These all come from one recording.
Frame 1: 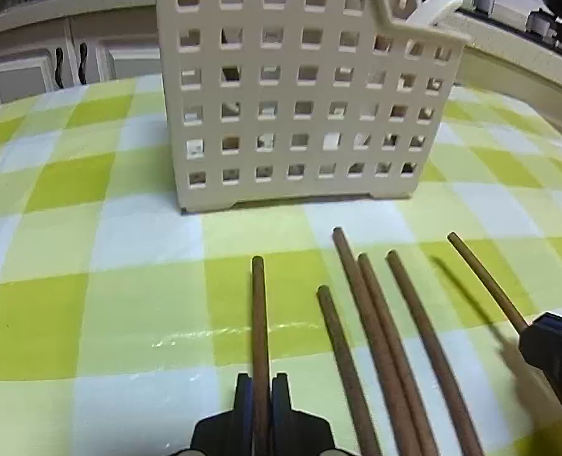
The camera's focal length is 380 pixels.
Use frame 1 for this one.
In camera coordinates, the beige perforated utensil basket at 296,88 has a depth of 7 in.
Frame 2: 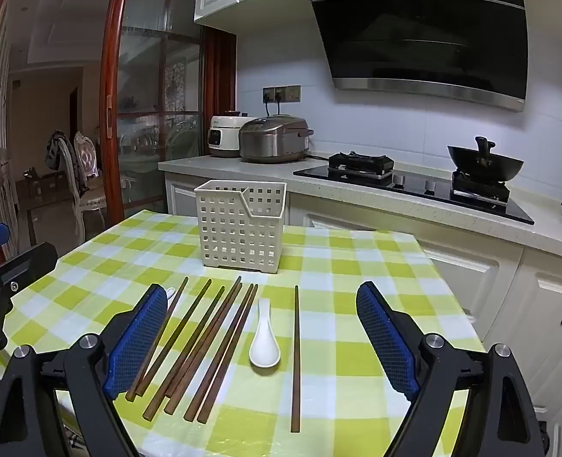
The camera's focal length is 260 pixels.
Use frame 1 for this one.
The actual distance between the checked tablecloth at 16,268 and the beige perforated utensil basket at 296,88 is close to 7 in.
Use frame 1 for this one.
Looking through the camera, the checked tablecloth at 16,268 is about 7 in away.
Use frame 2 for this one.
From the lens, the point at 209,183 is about 19 in away.
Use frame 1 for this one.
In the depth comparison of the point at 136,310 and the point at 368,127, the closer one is the point at 136,310.
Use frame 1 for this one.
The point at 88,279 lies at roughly 7 in from the camera.
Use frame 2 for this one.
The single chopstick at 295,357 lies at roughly 11 in from the camera.
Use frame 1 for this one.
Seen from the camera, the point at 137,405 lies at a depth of 5 in.
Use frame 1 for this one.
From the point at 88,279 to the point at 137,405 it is 3 in.
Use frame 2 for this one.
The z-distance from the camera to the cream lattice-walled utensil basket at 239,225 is 17 in.
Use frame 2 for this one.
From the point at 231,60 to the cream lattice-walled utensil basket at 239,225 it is 60 in.
